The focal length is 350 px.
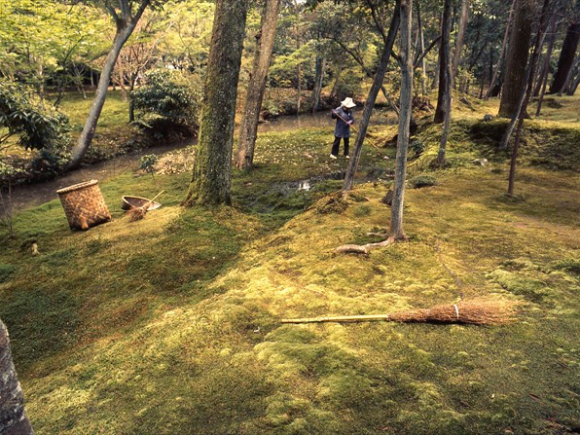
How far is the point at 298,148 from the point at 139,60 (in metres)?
14.3

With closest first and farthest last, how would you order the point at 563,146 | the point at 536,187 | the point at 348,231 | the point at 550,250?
the point at 550,250 → the point at 348,231 → the point at 536,187 → the point at 563,146

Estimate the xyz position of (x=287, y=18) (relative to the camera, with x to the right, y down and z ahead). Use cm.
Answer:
(-17, -1463, 2542)

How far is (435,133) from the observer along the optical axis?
38.2 feet

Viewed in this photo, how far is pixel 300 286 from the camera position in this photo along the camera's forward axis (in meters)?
4.03

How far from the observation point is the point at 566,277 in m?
3.63

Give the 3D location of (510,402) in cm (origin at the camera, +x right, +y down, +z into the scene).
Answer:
(134, 113, 210)

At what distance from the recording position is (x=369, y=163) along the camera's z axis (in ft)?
40.9

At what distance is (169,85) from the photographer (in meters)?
17.2

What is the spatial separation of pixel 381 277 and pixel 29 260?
19.9 feet

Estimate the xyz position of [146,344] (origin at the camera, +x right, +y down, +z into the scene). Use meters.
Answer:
(-1.32, 1.17, 3.19)

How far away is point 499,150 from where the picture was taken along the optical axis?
9.50 metres

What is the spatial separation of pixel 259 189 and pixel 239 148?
2334 millimetres

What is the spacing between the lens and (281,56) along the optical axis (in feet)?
85.0

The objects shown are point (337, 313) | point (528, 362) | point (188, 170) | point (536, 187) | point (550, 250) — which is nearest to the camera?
point (528, 362)

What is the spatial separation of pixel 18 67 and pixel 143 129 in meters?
5.95

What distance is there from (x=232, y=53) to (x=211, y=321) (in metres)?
5.45

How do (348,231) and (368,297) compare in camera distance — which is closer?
(368,297)

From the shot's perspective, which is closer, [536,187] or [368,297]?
[368,297]

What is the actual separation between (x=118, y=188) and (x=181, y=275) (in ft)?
23.5

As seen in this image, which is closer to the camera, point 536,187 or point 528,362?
point 528,362

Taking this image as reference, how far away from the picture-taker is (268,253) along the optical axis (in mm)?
5345

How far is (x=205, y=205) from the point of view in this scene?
23.1 ft
